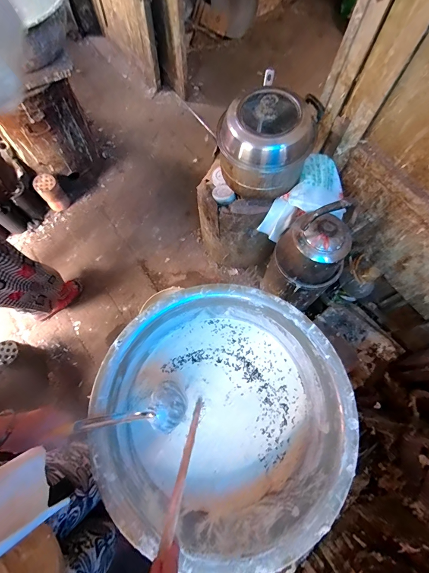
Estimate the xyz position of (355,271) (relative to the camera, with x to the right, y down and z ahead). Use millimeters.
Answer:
(499, -54, 995)

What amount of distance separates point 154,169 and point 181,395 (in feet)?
4.532

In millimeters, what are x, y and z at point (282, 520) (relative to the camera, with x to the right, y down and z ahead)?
(125, 431, 519)

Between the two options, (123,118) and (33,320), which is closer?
(33,320)

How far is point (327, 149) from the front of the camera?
103.5 centimetres

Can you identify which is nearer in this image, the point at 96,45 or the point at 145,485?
the point at 145,485

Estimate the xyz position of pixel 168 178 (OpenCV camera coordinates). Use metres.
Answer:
(-0.262, -0.609, 1.587)

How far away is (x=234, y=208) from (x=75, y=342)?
0.876 m

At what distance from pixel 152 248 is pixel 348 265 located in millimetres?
888

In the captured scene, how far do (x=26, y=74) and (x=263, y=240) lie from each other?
1.071 meters

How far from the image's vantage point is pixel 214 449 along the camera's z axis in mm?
627

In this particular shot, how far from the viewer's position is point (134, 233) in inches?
56.29

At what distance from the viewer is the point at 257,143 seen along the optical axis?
0.797 m

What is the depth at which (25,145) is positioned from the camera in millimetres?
1241

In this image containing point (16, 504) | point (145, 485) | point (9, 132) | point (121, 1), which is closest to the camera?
point (16, 504)

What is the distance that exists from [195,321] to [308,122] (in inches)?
24.77

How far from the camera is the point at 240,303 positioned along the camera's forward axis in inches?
26.41

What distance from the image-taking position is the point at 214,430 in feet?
2.106

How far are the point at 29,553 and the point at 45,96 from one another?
1363 mm

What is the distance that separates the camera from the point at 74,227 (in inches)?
56.19

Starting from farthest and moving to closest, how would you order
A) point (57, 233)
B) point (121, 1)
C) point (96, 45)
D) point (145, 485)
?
point (96, 45)
point (121, 1)
point (57, 233)
point (145, 485)

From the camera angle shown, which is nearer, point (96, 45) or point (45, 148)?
point (45, 148)

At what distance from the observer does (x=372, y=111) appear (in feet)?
2.548
